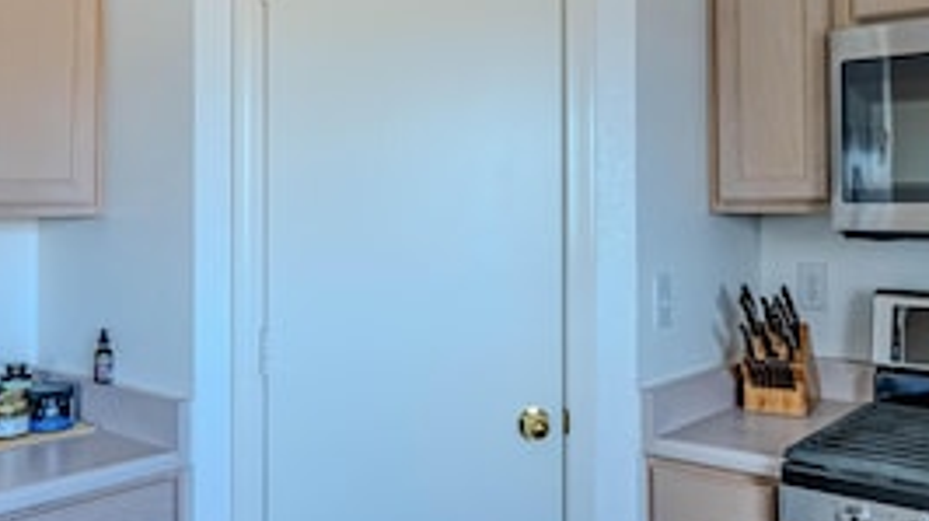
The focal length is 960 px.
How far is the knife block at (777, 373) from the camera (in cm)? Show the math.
Endpoints: (803, 321), (803, 417)
Actual size ≈ 23.3 cm
Size in pixels = 417 − 321 = 96 px
Depth = focal length × actual size / size in pixels = 960 × 23.3 / 96 = 233.0 cm
